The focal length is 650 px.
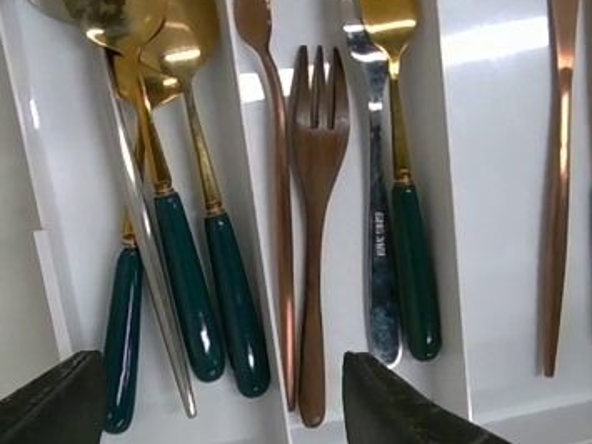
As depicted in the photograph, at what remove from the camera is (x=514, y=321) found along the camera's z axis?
12.37 inches

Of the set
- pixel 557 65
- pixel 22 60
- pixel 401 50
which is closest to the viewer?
pixel 22 60

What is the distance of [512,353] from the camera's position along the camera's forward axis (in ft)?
1.04

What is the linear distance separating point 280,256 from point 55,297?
95 millimetres

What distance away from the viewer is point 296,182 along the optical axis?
0.928ft

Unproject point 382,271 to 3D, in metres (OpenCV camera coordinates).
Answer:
(0.038, 0.022, 0.291)

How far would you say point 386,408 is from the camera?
0.10m

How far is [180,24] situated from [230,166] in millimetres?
57

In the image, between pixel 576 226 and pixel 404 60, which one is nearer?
pixel 404 60

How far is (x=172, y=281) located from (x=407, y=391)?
0.17 metres

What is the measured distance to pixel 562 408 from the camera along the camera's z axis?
324 mm

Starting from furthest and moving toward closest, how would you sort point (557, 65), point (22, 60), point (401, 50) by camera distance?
point (557, 65) > point (401, 50) > point (22, 60)

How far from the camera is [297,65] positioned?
10.87 inches

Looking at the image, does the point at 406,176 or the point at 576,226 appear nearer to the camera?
the point at 406,176

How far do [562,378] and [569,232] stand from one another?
72mm

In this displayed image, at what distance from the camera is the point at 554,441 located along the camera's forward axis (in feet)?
0.97

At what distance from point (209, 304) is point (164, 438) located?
0.07 meters

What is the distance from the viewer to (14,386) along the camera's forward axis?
0.882 feet

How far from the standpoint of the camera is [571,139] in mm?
312

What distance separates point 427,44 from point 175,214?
0.12m

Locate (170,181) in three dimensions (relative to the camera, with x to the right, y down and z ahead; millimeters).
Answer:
(-50, -16, 259)

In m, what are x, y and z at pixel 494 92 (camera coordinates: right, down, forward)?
(0.086, -0.056, 0.301)
